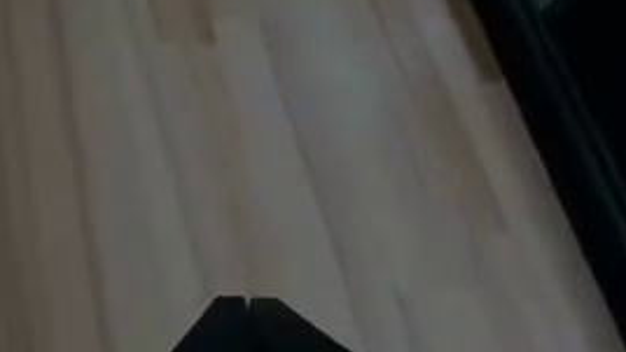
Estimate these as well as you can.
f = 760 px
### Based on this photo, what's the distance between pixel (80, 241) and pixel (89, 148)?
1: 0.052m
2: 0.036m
2: 0.036m

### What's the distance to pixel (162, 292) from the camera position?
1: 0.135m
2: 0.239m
2: 0.239m

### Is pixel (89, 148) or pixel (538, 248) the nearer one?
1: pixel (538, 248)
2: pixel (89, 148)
2: pixel (89, 148)

